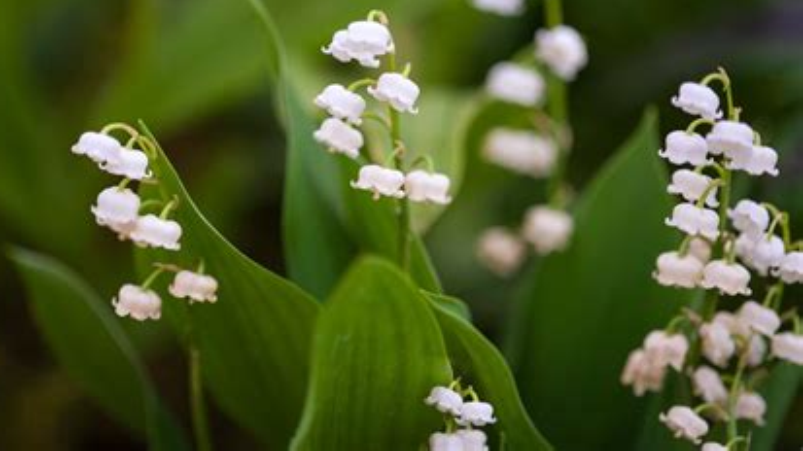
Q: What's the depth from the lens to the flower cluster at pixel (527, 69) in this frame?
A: 43 cm
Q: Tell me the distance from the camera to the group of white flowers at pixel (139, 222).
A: 33 cm
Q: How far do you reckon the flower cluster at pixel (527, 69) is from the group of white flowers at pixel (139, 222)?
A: 13 cm
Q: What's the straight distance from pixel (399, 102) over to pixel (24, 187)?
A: 21 cm
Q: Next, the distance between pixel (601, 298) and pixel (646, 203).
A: 2 cm
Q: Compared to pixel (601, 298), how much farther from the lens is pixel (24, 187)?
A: 13 cm
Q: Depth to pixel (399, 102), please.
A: 33 cm
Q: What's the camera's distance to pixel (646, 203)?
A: 39 cm
